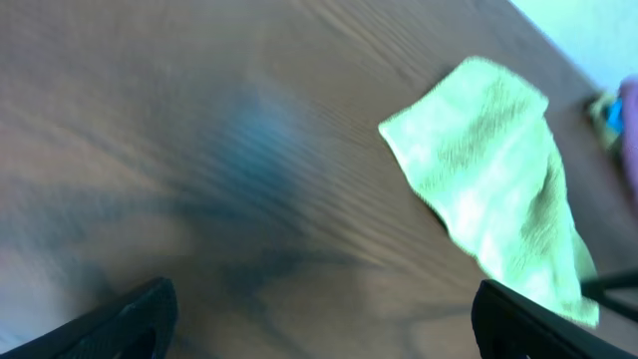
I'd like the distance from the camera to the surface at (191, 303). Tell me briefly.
Measured from the camera, the surface at (191, 303) is 15.2 cm away.
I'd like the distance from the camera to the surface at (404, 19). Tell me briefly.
Measured from the camera, the surface at (404, 19) is 34.0 cm away.
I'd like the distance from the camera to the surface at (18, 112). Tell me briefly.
Measured from the camera, the surface at (18, 112) is 14.0 cm away.
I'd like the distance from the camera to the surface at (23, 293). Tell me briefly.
Measured from the camera, the surface at (23, 293) is 12.3 cm away.
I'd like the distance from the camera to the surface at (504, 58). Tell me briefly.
Measured from the camera, the surface at (504, 58) is 44.9 cm away.
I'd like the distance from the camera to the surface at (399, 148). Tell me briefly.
Measured from the camera, the surface at (399, 148) is 26.5 cm away.
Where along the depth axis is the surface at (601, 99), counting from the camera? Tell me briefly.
The estimated depth of the surface at (601, 99) from the camera is 55.2 cm.
